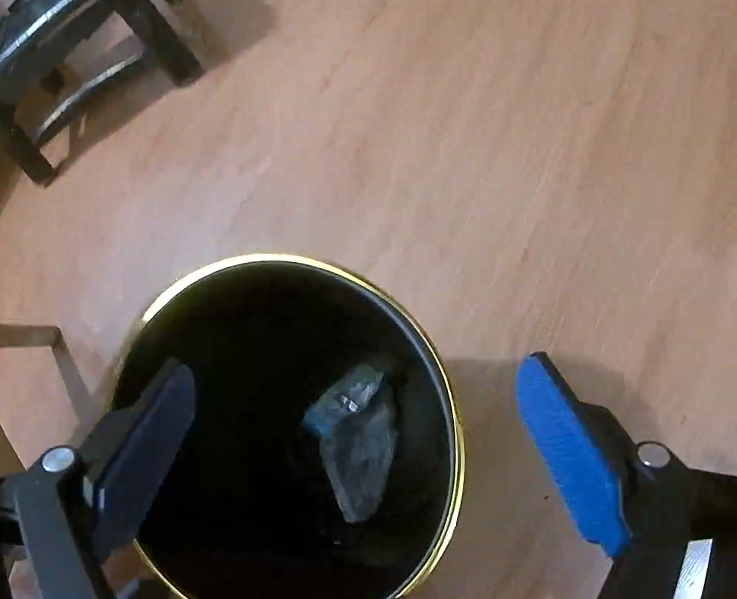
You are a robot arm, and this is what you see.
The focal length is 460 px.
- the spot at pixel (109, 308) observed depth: 0.62 m.
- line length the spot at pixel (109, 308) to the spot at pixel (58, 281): 0.16 m.
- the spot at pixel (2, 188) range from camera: 0.83 m.
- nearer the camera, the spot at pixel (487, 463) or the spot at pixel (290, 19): The spot at pixel (487, 463).
